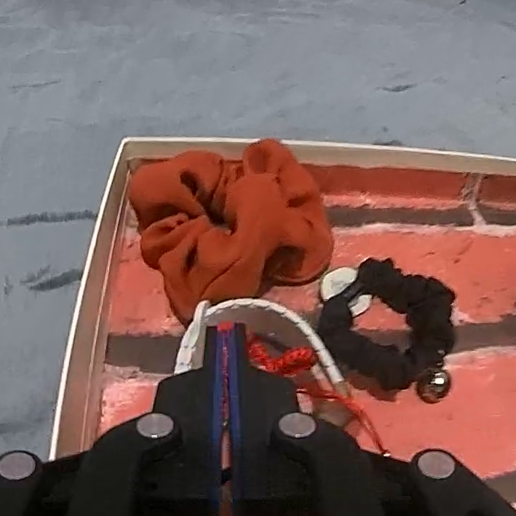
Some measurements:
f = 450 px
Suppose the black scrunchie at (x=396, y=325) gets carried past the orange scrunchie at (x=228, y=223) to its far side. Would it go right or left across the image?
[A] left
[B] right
[A]
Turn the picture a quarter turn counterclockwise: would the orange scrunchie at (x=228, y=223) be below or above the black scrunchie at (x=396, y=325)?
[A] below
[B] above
[A]
